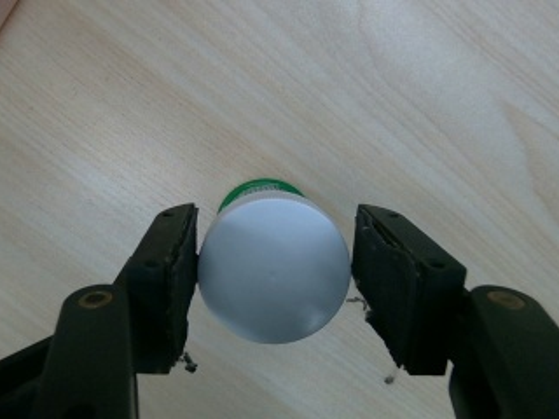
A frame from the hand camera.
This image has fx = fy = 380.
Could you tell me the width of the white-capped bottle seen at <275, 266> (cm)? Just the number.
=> 3.5
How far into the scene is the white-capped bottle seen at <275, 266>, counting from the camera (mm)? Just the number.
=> 83
